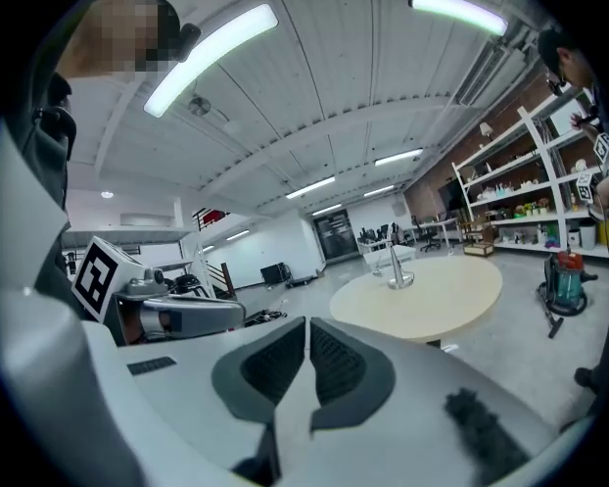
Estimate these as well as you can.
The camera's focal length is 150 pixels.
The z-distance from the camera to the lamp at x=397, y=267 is 77 centimeters.
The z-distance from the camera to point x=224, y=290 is 554 centimeters.
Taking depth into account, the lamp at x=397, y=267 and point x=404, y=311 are 31 centimeters apart.
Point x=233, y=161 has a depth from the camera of 239 centimeters.
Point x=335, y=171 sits 403 centimeters from the camera.
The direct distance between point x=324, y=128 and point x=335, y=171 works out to 212 centimeters.
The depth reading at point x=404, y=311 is 53 centimeters.
